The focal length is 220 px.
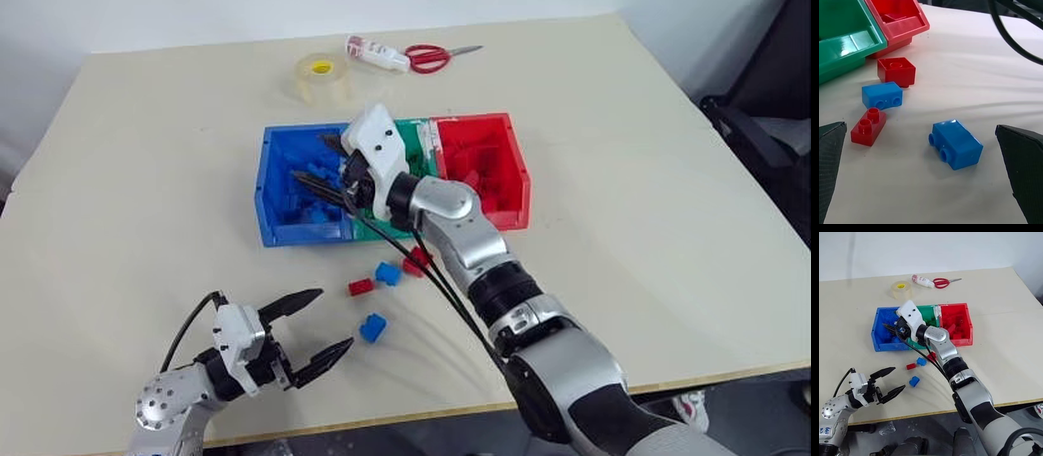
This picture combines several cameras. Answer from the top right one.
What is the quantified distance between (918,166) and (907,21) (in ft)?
0.806

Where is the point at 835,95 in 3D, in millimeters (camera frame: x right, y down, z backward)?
(-94, -17, -210)

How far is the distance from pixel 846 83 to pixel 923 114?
9.9 cm

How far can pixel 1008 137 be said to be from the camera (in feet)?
0.319

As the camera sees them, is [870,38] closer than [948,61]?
Yes

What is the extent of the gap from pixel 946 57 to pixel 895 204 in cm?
26.0

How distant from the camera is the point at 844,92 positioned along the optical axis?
0.717 ft

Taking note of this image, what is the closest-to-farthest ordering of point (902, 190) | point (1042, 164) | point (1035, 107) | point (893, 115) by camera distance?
point (1042, 164) → point (902, 190) → point (893, 115) → point (1035, 107)

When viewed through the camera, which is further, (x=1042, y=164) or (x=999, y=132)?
(x=999, y=132)

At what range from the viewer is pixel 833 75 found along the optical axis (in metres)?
0.233

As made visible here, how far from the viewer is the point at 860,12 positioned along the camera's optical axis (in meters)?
0.255

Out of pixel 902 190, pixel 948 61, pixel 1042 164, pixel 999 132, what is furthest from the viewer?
pixel 948 61

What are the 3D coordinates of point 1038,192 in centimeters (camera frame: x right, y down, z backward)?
(3.5, 2.6, -7.4)

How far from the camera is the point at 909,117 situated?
7.57 inches

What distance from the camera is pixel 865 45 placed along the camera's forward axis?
0.240 m

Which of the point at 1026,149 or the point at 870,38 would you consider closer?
the point at 1026,149

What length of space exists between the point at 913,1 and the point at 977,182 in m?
0.325

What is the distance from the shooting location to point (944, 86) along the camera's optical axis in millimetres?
250

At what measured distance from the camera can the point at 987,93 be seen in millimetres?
245

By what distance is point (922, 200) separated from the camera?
0.124 m

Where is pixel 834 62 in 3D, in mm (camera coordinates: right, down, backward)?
(-89, -46, -198)

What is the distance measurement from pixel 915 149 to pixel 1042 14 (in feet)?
0.506

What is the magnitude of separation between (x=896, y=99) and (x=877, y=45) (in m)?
0.088
